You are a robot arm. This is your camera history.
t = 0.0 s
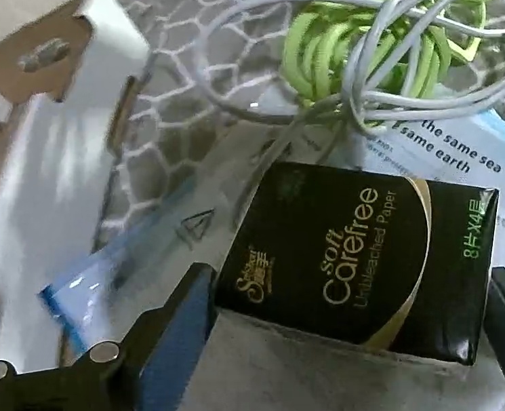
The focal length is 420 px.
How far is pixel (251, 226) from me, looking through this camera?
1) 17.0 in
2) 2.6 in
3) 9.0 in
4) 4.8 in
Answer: 4
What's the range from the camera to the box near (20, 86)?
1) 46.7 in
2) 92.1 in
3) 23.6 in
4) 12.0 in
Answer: 4
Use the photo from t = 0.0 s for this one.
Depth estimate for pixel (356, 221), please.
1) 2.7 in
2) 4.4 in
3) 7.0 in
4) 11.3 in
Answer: 2
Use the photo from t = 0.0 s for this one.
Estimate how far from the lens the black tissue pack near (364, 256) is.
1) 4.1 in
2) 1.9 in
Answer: 1
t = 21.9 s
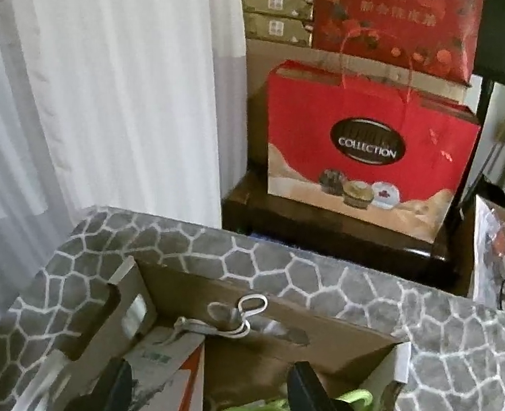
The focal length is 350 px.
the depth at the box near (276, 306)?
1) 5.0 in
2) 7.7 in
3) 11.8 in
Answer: 2
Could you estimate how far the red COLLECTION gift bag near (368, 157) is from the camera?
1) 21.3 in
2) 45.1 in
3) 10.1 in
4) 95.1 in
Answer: 1
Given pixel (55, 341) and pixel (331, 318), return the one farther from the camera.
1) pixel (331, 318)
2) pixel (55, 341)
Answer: 2
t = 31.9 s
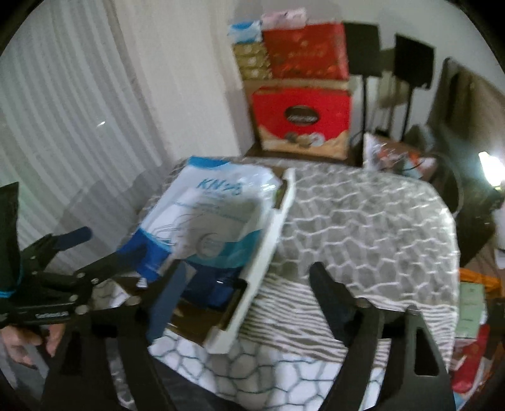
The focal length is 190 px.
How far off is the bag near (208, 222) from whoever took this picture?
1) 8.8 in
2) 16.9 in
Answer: 1
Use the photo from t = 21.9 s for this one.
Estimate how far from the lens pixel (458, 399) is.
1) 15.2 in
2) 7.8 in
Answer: 2
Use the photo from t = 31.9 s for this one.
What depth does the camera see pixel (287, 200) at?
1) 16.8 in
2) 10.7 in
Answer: 2
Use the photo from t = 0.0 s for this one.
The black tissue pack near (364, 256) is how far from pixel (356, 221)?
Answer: 0.4 in
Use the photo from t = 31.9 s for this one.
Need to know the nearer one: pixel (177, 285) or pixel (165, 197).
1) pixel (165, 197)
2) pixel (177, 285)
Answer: 2
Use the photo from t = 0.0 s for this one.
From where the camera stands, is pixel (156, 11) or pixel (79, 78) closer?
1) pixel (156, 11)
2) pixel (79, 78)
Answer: 2
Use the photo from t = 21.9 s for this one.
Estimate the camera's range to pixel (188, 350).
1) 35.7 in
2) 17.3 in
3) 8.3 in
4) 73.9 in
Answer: 3
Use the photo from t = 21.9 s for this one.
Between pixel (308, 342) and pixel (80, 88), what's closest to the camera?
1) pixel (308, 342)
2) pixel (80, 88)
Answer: 1
